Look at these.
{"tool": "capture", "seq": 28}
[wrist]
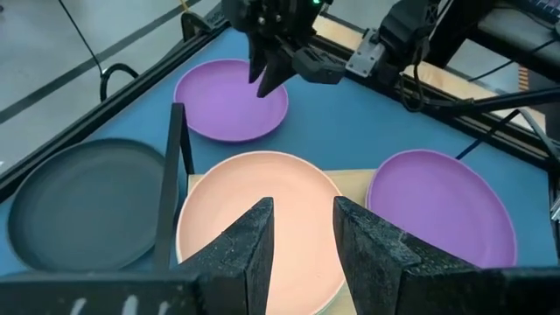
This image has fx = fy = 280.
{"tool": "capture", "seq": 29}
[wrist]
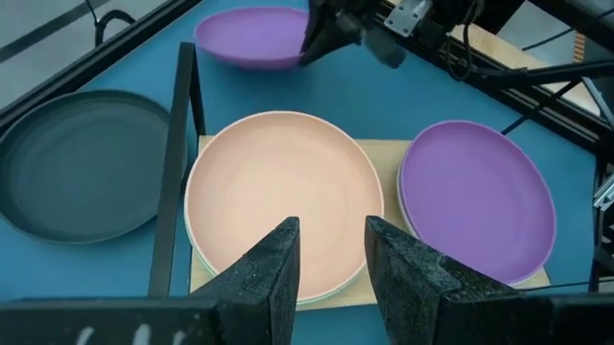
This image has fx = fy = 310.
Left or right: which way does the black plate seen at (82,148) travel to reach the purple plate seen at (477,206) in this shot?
right

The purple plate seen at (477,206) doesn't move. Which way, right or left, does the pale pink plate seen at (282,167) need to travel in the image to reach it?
right

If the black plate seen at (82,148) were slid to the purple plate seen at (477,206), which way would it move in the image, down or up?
down

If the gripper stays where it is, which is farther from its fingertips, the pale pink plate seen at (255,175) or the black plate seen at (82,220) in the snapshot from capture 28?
black plate

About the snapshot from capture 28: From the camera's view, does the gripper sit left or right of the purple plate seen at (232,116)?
right

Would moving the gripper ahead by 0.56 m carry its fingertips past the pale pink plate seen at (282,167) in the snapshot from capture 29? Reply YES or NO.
YES.

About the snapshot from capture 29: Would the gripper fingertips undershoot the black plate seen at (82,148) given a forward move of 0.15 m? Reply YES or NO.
YES.

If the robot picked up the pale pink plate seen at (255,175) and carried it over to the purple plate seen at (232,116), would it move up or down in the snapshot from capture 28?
up

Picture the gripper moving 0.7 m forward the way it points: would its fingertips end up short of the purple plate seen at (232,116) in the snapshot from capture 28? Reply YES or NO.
NO.

